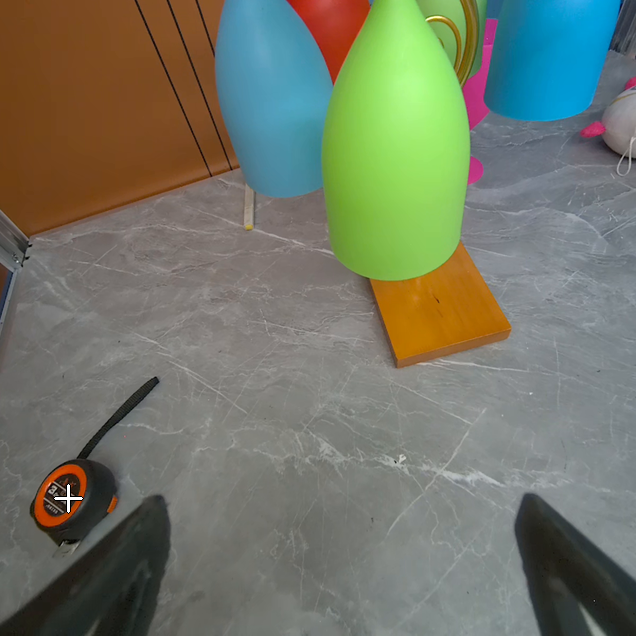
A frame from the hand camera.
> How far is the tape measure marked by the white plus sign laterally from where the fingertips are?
left by 22.8 centimetres
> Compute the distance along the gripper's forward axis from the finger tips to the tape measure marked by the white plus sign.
14.2 centimetres
